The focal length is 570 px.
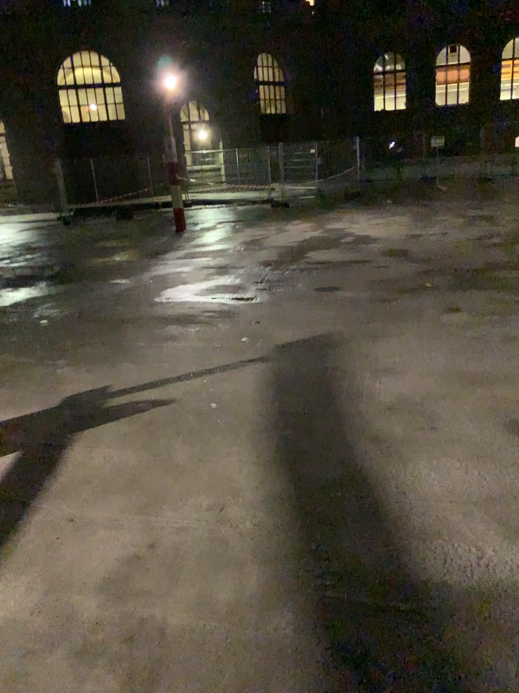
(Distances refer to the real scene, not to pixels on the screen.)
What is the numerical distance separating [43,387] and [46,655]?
2131 mm

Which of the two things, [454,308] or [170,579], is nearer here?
[170,579]

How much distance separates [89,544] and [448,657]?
1229 mm

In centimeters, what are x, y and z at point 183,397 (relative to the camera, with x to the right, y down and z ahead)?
(-41, 33, 318)

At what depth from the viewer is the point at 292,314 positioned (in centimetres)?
479

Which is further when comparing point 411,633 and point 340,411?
point 340,411

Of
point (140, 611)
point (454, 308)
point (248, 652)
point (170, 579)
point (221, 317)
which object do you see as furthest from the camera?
point (221, 317)

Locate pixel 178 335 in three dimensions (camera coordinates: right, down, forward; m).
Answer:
(-0.61, -0.02, 4.39)

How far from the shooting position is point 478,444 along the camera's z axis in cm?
243

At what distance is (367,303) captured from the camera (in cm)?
496

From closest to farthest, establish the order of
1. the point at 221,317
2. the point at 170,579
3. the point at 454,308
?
the point at 170,579 → the point at 454,308 → the point at 221,317

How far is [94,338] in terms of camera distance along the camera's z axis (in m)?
4.49

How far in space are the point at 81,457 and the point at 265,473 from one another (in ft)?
2.89

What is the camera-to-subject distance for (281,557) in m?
1.88

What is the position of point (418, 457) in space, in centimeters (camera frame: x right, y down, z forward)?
(66, 49, 237)

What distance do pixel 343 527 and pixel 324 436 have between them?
661mm

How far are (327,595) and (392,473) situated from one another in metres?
0.70

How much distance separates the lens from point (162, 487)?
2.35 m

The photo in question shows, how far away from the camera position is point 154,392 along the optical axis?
329 centimetres

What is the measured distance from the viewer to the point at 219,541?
199 cm

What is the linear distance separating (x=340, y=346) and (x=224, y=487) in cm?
175

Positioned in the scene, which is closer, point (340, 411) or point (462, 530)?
point (462, 530)

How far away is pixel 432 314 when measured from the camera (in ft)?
14.7
